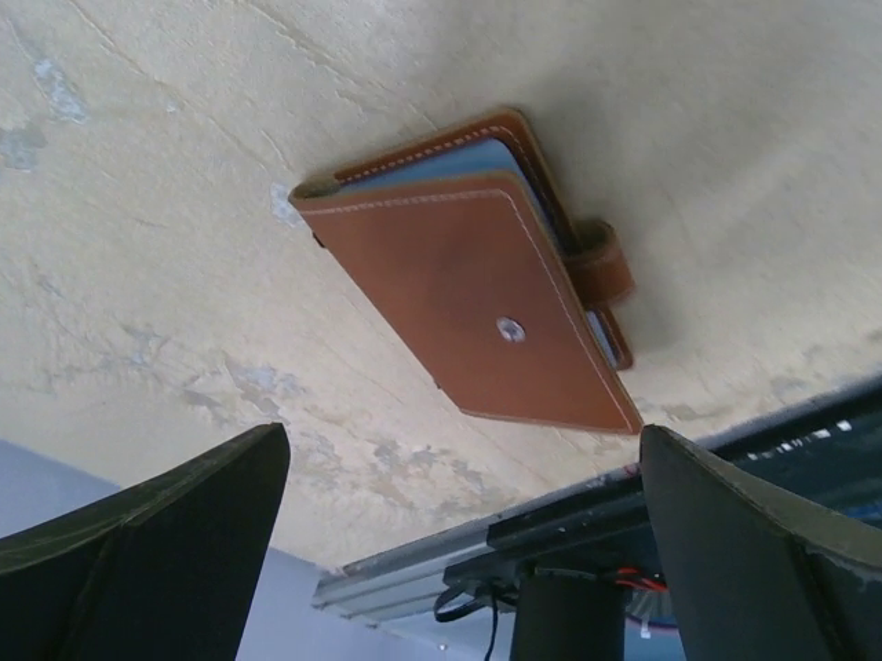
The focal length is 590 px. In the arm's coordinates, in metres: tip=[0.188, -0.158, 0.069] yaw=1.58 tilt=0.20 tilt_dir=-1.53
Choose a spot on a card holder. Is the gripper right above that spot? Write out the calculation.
Card holder: pixel (494, 281)
Where the gripper would land: (491, 324)
Offset right in the picture ~ 0.000 m
Offset up in the picture ~ 0.019 m
Picture right, in the arm's axes = (cos(yaw), sin(yaw)) = (cos(1.58), sin(1.58)) = (-0.009, 1.000)
Picture up, in the arm's axes = (-sin(yaw), cos(yaw)) = (-1.000, -0.009)
Move = offset right * picture right + offset up * picture up = 0.000 * (-0.009, 1.000) + 0.019 * (-1.000, -0.009) = (-0.019, 0.000) m
Goal = tip + move = (0.188, -0.158) + (-0.019, 0.000) = (0.169, -0.158) m
Length of the move = sqrt((-0.019)**2 + 0.000**2) = 0.019 m
Lined up (within 0.02 m)? 0.019 < 0.02, so yes
